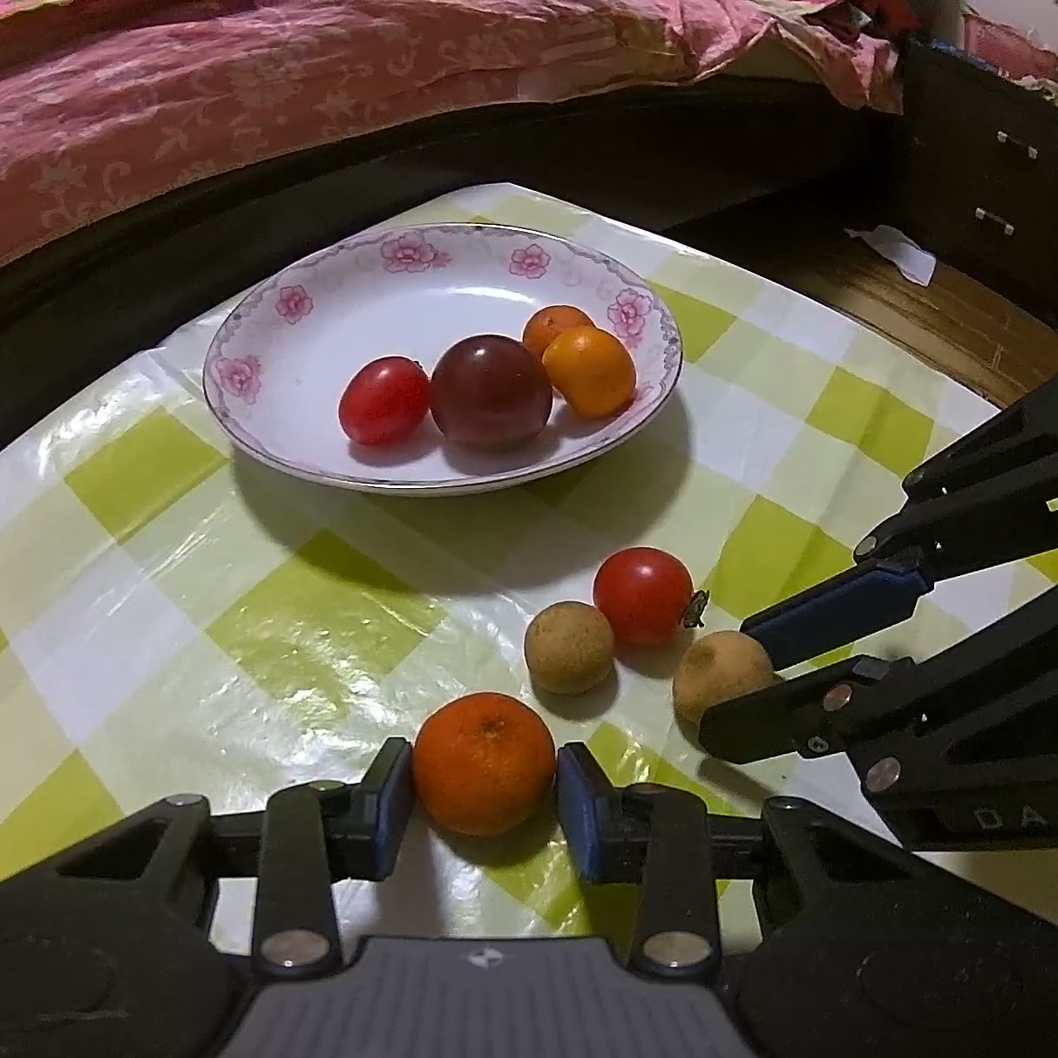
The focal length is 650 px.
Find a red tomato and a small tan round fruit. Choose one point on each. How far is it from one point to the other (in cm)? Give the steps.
Red tomato: pixel (384, 403), depth: about 21.2 cm
Small tan round fruit: pixel (568, 643), depth: about 17.2 cm
Offset in the image plane: about 9.7 cm
Depth offset = 21.2 - 17.2 = 4.0 cm
Distance = sqrt(offset in the image plane^2 + depth offset^2) = sqrt(9.7^2 + 4.0^2) = 10.5 cm
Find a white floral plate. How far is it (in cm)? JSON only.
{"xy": [409, 293], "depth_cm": 28.2}
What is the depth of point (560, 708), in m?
0.181
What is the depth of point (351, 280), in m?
0.275
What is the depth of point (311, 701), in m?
0.180
